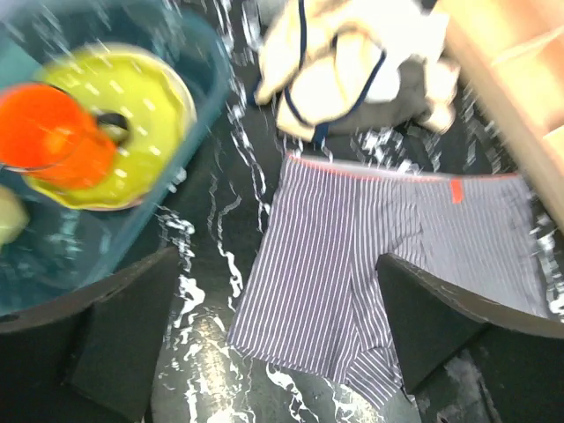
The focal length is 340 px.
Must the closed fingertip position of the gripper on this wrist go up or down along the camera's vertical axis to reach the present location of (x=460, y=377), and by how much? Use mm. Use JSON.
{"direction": "down", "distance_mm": 21}

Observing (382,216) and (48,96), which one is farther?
(382,216)

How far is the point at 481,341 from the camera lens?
2.94 inches

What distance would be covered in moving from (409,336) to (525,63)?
1.727 feet

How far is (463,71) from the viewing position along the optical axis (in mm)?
462

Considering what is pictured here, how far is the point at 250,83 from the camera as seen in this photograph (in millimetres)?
452

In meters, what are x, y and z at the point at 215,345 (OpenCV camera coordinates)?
(-0.076, 0.147, 0.386)

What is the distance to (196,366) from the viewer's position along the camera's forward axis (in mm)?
381

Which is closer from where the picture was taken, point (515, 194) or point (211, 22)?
point (515, 194)

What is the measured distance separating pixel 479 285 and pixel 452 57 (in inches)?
12.10

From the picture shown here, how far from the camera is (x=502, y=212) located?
432mm

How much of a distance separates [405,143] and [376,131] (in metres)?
0.041

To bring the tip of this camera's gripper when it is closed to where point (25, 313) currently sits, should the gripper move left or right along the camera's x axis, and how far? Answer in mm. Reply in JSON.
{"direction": "left", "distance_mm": 58}

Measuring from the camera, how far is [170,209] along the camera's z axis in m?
0.414

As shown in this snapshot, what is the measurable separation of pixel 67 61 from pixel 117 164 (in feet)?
0.473

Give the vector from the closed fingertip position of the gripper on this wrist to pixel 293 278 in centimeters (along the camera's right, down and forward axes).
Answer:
(1.4, 5.6, 25.5)

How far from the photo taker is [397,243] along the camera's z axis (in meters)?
0.418

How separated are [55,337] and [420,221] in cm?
41.8

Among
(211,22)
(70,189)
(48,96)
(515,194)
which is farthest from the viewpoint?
(211,22)

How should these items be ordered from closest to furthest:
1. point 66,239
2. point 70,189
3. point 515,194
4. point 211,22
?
point 70,189 → point 66,239 → point 515,194 → point 211,22

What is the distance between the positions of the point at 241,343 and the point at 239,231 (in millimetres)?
128

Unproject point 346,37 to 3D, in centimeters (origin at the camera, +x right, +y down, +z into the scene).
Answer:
(7.9, -22.2, 42.7)

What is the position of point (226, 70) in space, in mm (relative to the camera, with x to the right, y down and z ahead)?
(-60, -154, 366)

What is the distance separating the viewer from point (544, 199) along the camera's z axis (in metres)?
0.438

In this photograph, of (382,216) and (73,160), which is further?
(382,216)

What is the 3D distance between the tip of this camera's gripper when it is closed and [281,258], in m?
0.261

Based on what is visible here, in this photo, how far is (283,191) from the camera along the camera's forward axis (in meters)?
0.424
